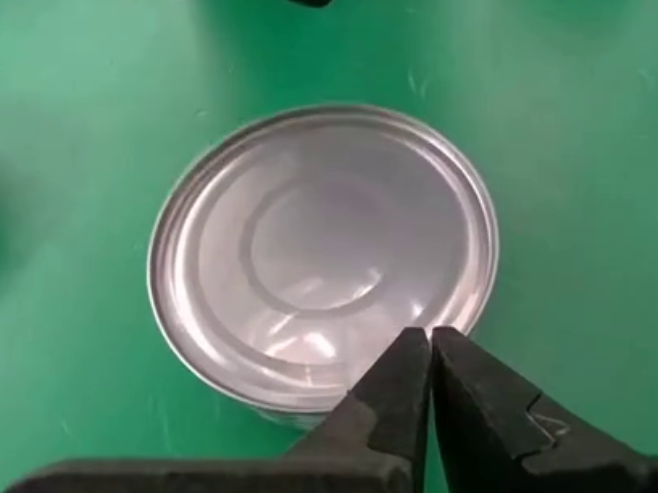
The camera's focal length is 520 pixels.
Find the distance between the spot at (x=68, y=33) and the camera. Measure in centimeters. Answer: 23.0 centimeters
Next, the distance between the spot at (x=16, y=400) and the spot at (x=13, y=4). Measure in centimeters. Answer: 18.1 centimeters
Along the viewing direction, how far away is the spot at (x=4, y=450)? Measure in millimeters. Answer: 147 millimeters
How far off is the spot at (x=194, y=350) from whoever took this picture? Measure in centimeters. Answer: 12.4 centimeters
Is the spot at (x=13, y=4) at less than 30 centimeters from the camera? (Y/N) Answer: Y
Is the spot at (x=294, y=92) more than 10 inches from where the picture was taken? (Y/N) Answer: N
